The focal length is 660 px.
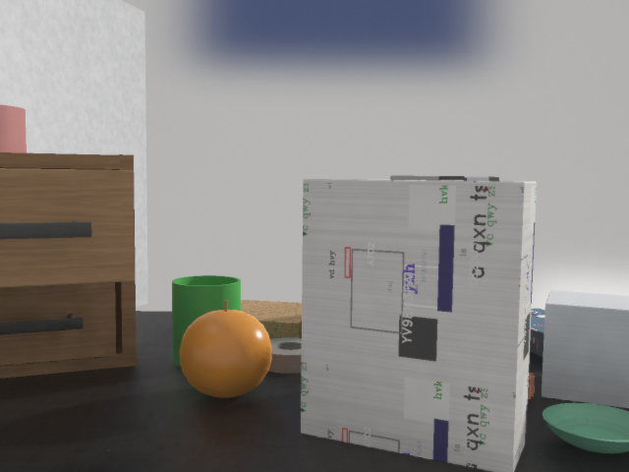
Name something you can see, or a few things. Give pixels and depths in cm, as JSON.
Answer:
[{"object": "bowl", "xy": [590, 426], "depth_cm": 52.1}, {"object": "box", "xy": [419, 317], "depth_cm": 46.0}]

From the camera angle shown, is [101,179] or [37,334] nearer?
[101,179]

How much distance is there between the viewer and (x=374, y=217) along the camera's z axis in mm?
469

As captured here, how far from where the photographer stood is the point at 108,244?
49.4 cm

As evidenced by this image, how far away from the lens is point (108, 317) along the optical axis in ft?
2.17

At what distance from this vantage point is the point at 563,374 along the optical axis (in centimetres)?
59.2

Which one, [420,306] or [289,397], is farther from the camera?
[289,397]

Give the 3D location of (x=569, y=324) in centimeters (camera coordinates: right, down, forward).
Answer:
(22.8, 7.9, 58.6)

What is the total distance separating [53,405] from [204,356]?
13.9 cm

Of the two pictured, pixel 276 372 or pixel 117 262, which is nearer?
pixel 117 262

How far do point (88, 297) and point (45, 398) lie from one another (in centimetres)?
10.9

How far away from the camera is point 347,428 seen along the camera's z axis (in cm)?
49.1

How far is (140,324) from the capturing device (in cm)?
87.8

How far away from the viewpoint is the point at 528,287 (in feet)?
1.53

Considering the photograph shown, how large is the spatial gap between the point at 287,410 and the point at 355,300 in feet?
0.46

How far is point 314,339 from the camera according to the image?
19.58 inches

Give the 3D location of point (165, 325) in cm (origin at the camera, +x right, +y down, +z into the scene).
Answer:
(-19.7, 11.9, 86.8)

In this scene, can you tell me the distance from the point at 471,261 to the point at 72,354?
0.42 m
